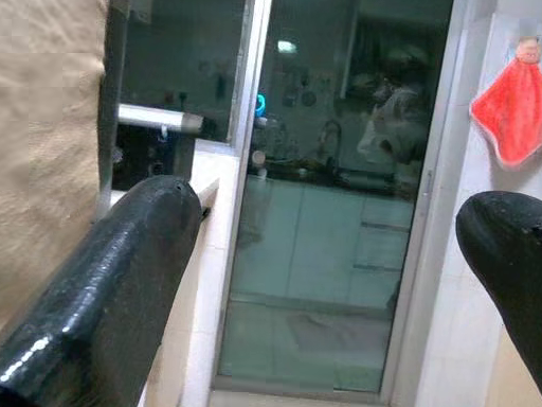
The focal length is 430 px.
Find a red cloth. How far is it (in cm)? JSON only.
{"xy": [517, 112], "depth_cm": 106.5}
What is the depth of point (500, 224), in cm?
8.5
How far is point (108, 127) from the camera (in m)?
0.531
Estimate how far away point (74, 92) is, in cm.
42.8
